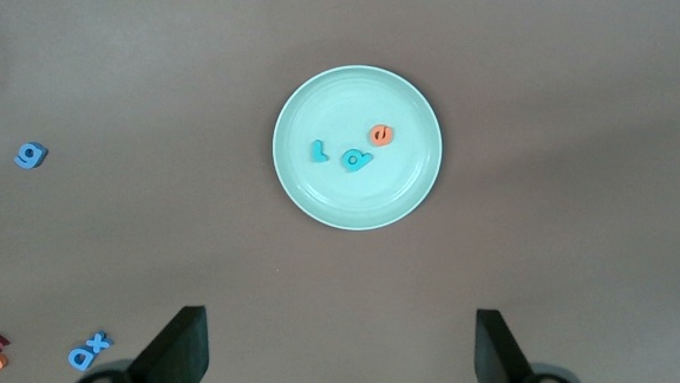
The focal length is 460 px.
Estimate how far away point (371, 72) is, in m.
0.525
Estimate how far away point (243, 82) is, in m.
0.541
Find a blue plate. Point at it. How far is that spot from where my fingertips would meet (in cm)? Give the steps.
Where the fingertips would meet: at (346, 319), depth ≈ 16.4 cm
Blue plate: at (355, 134), depth ≈ 55.6 cm
Ahead = object depth - fingertip depth = 55.6 - 16.4 = 39.2 cm
Right of the fingertips ≈ -1.4 cm
Down from the fingertips ≈ -8.3 cm
Distance = √(ahead² + right² + down²) = √(39.2² + (-1.4)² + (-8.3)²) = 40.1 cm
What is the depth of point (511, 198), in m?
0.583
